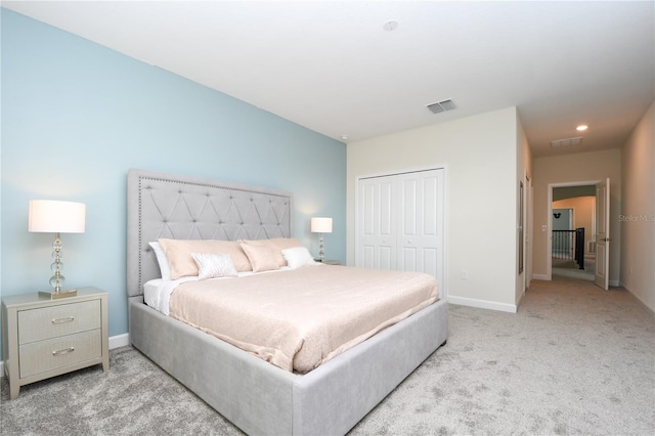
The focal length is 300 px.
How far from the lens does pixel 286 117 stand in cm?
413

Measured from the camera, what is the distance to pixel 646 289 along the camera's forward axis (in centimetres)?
396

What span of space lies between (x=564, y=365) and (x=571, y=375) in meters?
0.16

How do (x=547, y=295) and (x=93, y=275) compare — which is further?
(x=547, y=295)

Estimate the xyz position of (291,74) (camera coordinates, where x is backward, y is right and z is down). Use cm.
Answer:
(-297, -36, -141)

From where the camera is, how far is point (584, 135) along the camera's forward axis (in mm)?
4848

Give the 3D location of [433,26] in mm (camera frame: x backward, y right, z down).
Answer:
(-2232, 778, -1409)

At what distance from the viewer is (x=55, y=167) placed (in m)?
2.31

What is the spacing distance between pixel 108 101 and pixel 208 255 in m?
1.54

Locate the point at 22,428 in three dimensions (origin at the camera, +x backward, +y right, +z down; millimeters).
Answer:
(-1559, -1566, 1078)

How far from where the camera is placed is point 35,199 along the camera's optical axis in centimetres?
221

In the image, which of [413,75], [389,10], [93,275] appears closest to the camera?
[389,10]

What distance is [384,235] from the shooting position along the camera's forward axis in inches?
193

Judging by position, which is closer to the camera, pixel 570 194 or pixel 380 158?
pixel 380 158

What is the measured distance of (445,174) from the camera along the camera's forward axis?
4293 mm

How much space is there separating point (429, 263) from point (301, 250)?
202 centimetres

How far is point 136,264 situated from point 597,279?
23.8 ft

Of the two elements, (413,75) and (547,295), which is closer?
(413,75)

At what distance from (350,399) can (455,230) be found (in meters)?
3.24

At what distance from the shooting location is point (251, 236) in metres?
3.55

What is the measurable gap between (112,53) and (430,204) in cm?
400

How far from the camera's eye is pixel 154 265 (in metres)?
2.73

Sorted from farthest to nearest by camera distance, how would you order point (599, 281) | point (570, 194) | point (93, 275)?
point (570, 194) → point (599, 281) → point (93, 275)
